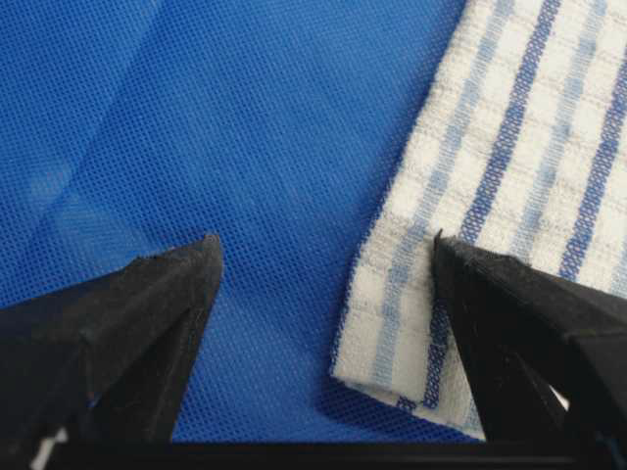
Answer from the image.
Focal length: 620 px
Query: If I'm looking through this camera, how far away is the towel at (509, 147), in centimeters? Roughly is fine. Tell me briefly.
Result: Approximately 17 centimeters.
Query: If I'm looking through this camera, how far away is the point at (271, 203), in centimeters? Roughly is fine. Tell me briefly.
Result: Approximately 16 centimeters.
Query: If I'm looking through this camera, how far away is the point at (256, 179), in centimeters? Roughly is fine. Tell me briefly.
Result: Approximately 16 centimeters.
